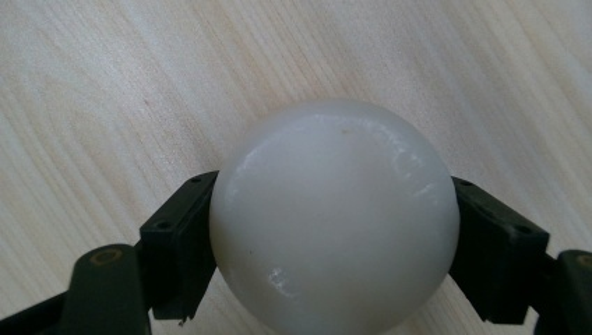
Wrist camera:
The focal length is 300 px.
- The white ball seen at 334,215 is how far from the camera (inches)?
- 2.7in or so.
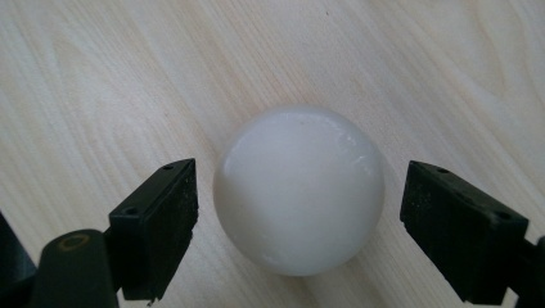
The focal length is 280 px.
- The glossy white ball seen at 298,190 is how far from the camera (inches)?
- 3.9in or so.
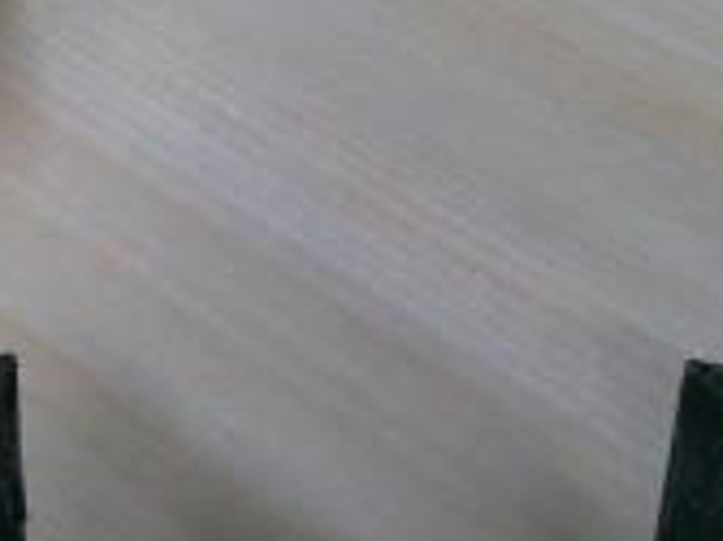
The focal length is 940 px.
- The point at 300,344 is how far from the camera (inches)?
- 5.0in or so.
